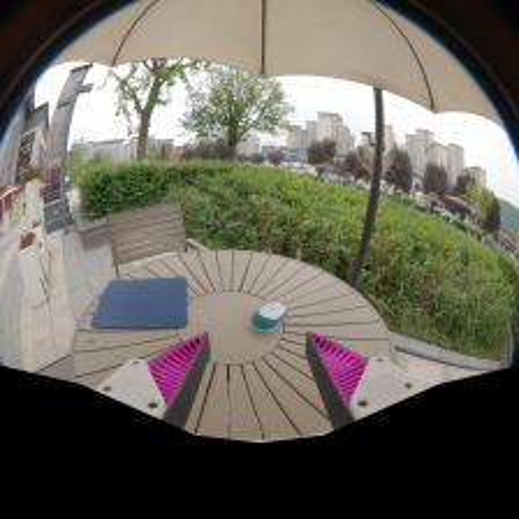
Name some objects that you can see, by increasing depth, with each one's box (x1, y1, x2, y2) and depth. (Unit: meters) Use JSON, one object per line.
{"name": "teal and white computer mouse", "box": [253, 301, 287, 331], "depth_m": 0.416}
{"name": "dark blue mouse pad", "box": [93, 278, 188, 329], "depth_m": 0.449}
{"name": "wooden slatted chair", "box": [107, 204, 188, 276], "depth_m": 1.027}

